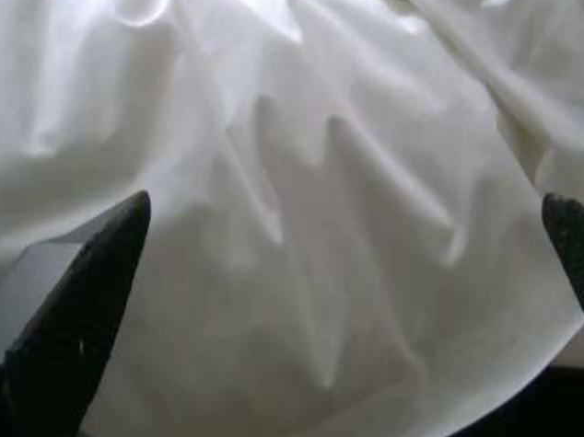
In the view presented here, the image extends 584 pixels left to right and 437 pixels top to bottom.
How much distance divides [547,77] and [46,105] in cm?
28.3

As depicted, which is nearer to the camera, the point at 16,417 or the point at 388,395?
the point at 16,417

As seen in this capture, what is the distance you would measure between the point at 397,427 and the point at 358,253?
0.312 feet

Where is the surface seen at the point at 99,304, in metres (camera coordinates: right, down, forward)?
(-0.041, 0.013, 0.097)

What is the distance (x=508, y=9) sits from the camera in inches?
10.90

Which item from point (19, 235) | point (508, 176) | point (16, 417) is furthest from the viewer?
point (508, 176)

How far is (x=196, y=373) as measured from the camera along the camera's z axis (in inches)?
8.99

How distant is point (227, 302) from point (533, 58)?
0.720 feet

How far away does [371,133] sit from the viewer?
0.856 ft

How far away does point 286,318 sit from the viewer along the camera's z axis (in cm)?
24.1

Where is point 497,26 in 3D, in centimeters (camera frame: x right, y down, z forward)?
(13.1, -9.2, 27.9)

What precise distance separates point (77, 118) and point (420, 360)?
8.59 inches

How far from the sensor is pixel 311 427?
0.267 metres

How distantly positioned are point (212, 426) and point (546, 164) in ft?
0.766

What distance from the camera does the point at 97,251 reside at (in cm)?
9.5

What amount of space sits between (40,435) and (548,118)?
0.292 metres

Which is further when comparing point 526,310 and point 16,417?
point 526,310

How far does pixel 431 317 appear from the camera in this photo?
27.7 centimetres

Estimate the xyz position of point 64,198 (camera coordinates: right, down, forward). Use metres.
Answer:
(-0.100, -0.007, 0.201)

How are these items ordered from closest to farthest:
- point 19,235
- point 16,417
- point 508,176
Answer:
point 16,417
point 19,235
point 508,176

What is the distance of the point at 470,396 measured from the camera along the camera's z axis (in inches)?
11.55

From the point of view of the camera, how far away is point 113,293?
0.103 meters

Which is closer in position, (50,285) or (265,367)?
(50,285)
